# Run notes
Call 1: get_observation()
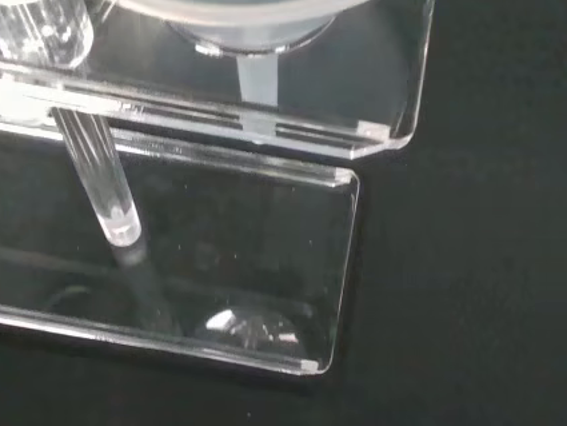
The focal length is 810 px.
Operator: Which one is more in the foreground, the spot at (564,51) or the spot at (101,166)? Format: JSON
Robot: {"result": "spot at (101,166)"}
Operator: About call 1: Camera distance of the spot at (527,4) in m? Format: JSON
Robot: {"result_m": 0.421}
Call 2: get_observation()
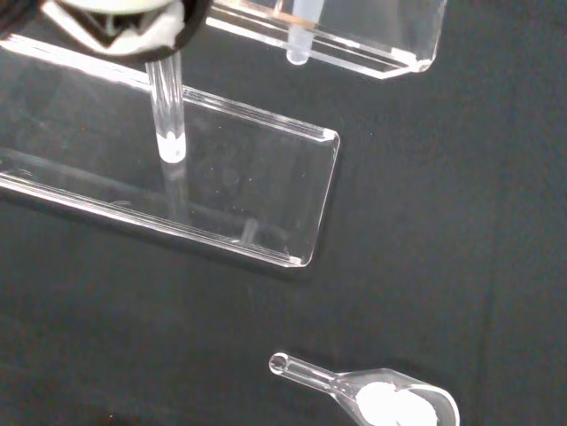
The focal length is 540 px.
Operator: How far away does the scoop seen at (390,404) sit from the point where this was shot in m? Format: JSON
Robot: {"result_m": 0.295}
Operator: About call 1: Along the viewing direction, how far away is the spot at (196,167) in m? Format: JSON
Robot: {"result_m": 0.374}
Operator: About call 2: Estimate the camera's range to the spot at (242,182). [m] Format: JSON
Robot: {"result_m": 0.337}
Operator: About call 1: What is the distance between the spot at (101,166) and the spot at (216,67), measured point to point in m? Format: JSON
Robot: {"result_m": 0.126}
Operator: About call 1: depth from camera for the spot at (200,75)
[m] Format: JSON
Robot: {"result_m": 0.178}
